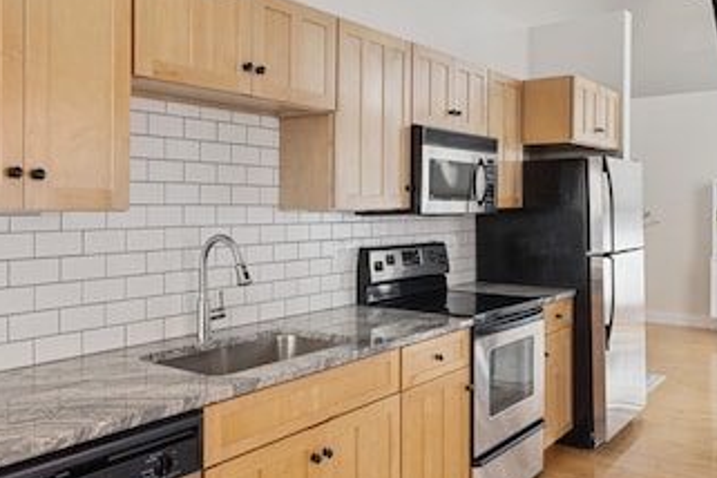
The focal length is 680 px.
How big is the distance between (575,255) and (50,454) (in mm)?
3263

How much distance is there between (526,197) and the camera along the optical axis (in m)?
4.26

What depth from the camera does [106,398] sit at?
1757mm

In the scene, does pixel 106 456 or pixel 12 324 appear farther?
pixel 12 324

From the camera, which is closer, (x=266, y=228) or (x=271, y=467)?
(x=271, y=467)

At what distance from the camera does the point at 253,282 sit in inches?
114

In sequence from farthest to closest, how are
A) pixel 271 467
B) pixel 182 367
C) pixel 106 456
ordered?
pixel 182 367 > pixel 271 467 > pixel 106 456

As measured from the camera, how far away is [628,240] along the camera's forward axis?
4.44m

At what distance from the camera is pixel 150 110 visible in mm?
2446

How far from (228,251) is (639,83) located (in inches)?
285

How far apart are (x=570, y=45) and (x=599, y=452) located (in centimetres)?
297

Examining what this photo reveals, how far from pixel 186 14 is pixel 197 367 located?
1227 millimetres

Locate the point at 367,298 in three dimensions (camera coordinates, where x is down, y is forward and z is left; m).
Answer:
(0.30, 3.48, -0.04)

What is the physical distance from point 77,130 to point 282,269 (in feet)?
4.35

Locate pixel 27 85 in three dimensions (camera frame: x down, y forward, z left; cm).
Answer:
(-40, 175, 86)

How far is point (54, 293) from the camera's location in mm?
2173

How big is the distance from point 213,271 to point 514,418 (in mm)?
1704

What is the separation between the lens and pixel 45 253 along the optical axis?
7.07 ft

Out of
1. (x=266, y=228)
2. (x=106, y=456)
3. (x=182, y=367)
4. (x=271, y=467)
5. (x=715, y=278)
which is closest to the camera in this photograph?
(x=106, y=456)

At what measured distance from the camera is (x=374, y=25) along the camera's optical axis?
11.9 feet

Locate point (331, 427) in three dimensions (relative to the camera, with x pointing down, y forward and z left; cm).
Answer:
(63, 228, 9)

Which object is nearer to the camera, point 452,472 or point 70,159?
point 70,159

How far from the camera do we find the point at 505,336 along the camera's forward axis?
10.9 feet
